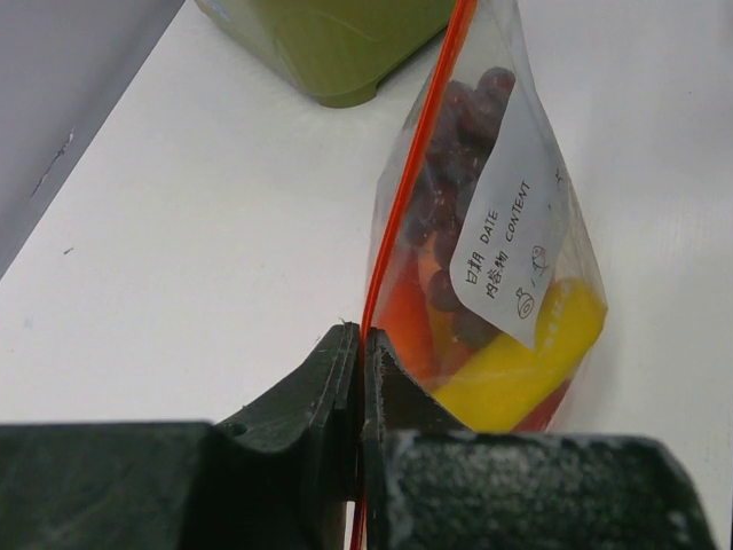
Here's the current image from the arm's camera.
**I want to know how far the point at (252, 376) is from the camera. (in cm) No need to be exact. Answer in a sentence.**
The camera sees the point at (252, 376) at a depth of 42 centimetres.

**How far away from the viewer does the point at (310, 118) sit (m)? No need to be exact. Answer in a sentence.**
The point at (310, 118) has a depth from the camera of 0.54 metres.

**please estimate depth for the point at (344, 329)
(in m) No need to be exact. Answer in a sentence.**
The point at (344, 329) lies at roughly 0.14 metres from the camera.

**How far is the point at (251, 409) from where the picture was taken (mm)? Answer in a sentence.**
The point at (251, 409) is at a depth of 88 millimetres.

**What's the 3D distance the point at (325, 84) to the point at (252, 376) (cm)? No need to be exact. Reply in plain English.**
Straight-line distance, the point at (325, 84) to the point at (252, 376): 29 centimetres.

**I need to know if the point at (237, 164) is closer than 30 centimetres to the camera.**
No.

